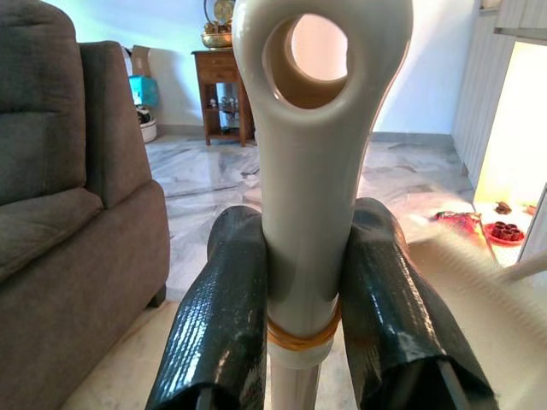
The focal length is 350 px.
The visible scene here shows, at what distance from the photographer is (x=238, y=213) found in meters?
0.095

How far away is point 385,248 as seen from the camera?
2.90 inches

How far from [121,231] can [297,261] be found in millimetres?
853

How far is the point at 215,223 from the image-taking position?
0.100m

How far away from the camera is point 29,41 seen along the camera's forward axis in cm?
74.1

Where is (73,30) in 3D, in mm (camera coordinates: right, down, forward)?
(-455, -386, 779)

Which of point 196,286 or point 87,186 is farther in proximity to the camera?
point 87,186

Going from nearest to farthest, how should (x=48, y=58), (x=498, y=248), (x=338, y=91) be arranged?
(x=338, y=91)
(x=48, y=58)
(x=498, y=248)

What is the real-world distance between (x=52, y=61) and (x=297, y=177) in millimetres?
889

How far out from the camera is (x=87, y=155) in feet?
2.645

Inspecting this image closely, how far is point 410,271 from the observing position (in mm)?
66

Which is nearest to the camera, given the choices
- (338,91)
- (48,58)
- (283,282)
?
(338,91)

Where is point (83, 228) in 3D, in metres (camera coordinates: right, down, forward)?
(-0.429, 0.056, 0.770)

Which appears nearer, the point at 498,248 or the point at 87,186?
the point at 87,186

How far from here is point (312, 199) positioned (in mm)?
69

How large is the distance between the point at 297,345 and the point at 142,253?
0.914 m

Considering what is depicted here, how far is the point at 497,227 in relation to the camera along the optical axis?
1.379 m

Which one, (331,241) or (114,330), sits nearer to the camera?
(331,241)

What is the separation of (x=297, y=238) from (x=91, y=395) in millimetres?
1047

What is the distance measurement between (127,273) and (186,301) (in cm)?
90.9

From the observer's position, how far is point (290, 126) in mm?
62

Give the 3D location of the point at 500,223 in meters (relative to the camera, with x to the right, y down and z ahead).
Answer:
(0.895, 0.082, 1.400)

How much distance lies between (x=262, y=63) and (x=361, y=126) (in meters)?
0.020
